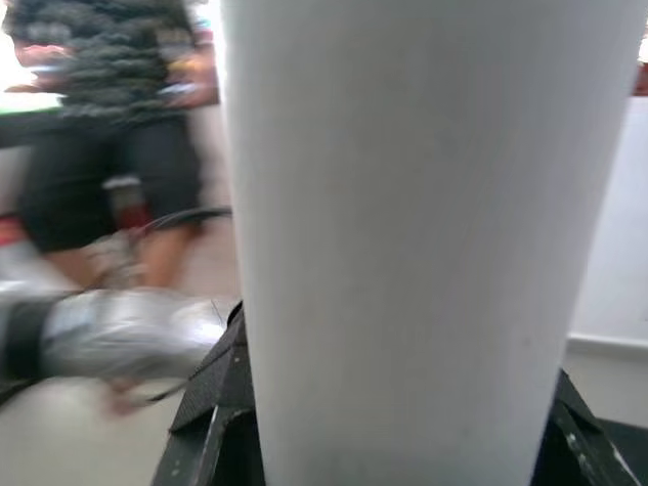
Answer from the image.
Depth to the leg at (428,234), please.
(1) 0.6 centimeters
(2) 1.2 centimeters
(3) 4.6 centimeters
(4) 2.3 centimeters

3

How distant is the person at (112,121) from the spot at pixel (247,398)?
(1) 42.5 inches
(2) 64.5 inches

1

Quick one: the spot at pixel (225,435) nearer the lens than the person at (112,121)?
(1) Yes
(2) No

1

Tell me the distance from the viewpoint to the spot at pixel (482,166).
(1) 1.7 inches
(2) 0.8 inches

1

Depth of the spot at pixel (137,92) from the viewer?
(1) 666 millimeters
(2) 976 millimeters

2

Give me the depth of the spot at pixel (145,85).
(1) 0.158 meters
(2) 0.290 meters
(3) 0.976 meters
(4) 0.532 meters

3

